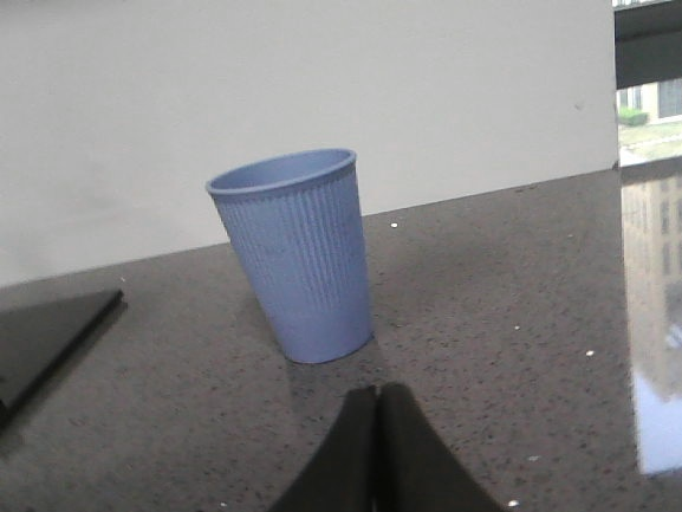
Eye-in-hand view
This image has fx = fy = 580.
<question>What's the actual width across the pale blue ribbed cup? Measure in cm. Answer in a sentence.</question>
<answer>To grasp the pale blue ribbed cup, the gripper must open about 6.7 centimetres.</answer>
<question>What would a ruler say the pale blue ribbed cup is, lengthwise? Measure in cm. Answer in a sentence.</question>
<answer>Lengthwise, the pale blue ribbed cup comes in at around 12.8 centimetres.</answer>
